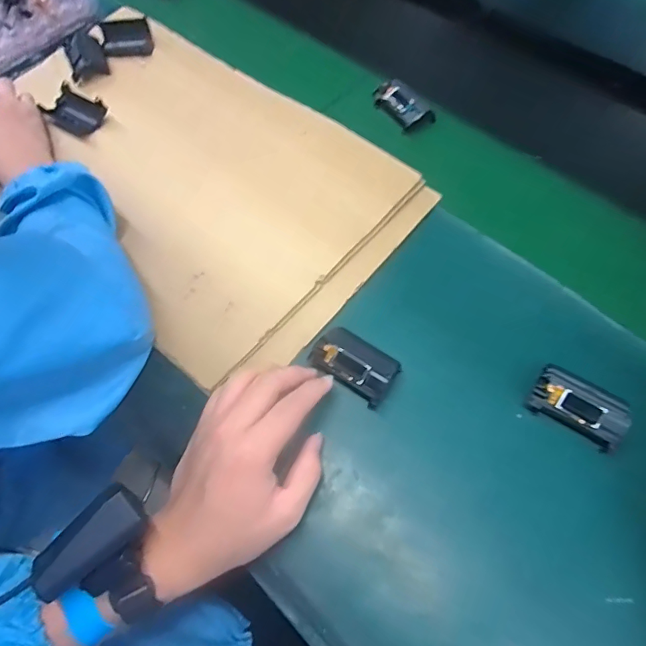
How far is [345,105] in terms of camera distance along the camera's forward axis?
35.79 inches

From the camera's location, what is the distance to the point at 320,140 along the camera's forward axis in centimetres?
51.5

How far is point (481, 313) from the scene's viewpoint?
0.434 metres

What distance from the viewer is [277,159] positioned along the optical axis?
20.19 inches

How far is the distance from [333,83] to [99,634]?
905 mm

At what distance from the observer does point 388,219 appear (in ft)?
1.521

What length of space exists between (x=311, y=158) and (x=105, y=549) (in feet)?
1.326

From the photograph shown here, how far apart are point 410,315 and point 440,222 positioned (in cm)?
10.2

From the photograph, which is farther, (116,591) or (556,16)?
(556,16)

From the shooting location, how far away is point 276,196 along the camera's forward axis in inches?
19.45

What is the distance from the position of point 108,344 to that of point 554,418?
359 mm

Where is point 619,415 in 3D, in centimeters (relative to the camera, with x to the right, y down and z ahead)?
(22.4, 7.0, 35.4)

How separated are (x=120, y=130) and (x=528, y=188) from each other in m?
0.608

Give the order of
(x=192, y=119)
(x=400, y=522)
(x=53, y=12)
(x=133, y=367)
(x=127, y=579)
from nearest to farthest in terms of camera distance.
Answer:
(x=127, y=579)
(x=400, y=522)
(x=133, y=367)
(x=192, y=119)
(x=53, y=12)

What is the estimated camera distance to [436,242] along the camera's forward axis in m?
0.462

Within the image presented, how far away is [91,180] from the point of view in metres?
0.452

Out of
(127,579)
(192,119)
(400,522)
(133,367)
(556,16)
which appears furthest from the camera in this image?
(556,16)

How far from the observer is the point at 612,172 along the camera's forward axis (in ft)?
3.459

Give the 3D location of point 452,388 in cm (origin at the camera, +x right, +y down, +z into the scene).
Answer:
(11.2, 5.7, 40.6)

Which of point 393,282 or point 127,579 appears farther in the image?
point 393,282

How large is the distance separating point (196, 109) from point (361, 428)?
16.81 inches

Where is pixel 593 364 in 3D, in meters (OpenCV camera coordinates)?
(0.228, 0.035, 0.396)

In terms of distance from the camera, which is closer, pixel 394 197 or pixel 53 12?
pixel 394 197
